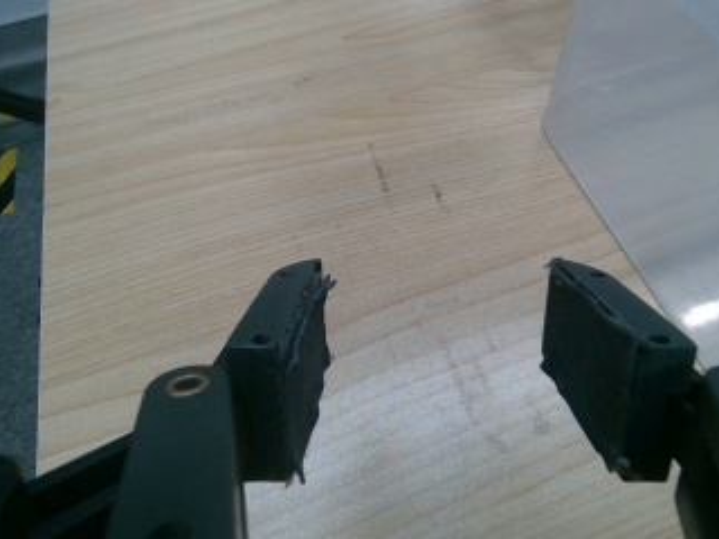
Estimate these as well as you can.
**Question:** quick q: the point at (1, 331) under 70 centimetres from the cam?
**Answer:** no

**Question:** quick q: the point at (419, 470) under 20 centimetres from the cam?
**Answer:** yes

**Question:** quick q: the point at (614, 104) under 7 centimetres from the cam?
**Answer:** no

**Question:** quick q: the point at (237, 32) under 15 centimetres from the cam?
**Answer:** no

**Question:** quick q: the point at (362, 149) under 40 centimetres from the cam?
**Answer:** yes

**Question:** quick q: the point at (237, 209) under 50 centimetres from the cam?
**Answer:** yes

